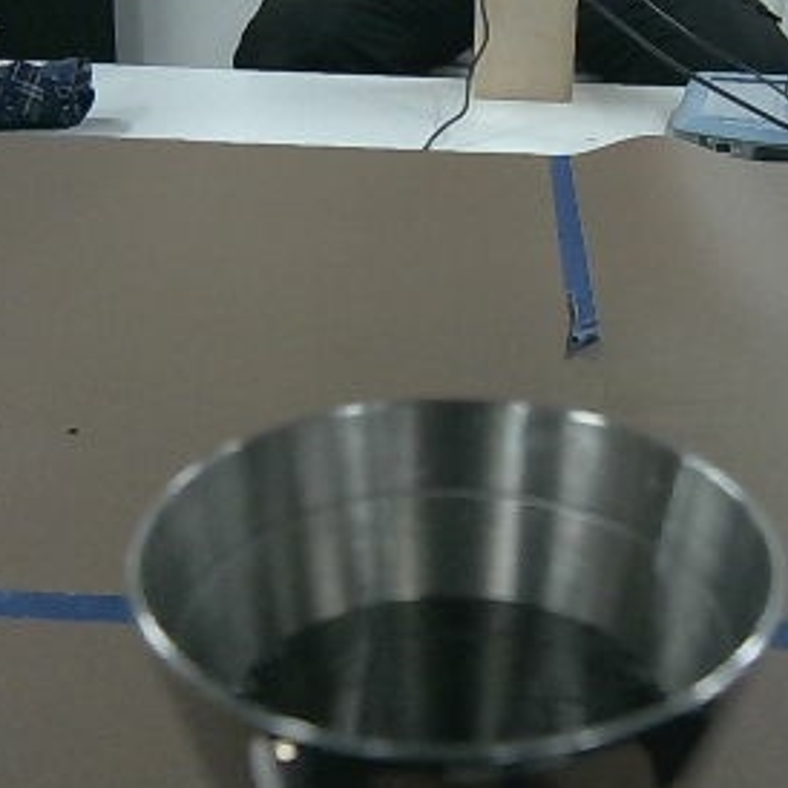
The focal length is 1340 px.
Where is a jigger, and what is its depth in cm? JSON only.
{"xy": [452, 634], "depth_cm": 11.7}
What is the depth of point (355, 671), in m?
0.115
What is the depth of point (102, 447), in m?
0.359
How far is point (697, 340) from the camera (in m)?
0.446
